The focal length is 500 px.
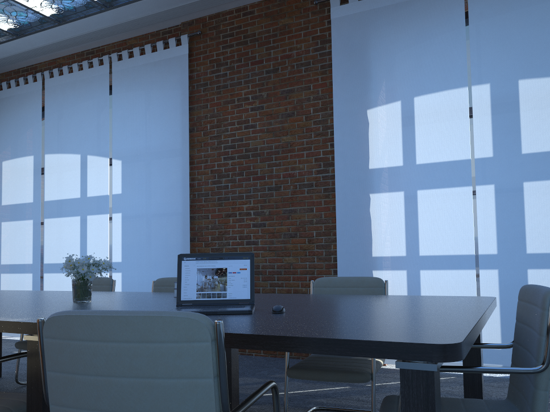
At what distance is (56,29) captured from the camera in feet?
21.3

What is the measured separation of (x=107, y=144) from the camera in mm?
6635

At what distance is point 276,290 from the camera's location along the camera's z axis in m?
5.44

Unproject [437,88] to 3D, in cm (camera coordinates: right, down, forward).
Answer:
(153, -110, 479)

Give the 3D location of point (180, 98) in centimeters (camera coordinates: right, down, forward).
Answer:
(-114, -129, 616)

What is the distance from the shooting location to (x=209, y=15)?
616cm

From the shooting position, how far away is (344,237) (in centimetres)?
507

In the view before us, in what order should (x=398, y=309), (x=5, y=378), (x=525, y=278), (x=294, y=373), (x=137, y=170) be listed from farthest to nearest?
1. (x=137, y=170)
2. (x=5, y=378)
3. (x=525, y=278)
4. (x=294, y=373)
5. (x=398, y=309)

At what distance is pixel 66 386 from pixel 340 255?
3903 millimetres

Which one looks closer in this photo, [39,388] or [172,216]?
[39,388]

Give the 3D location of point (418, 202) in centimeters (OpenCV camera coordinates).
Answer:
(136, -3, 477)

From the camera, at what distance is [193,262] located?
2.55 metres

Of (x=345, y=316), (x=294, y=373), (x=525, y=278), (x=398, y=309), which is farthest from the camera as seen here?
(x=525, y=278)

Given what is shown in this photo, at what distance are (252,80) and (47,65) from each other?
3.50 metres

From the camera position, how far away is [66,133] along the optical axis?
22.9 feet

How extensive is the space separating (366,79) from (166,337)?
433cm

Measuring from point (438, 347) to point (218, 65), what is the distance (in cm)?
523

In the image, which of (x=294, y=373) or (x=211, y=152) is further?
(x=211, y=152)

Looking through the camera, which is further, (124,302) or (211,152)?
(211,152)

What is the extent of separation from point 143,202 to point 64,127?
179cm

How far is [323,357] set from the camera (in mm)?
3281

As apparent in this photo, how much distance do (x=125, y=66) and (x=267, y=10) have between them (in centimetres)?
205

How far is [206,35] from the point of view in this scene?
6.16 metres
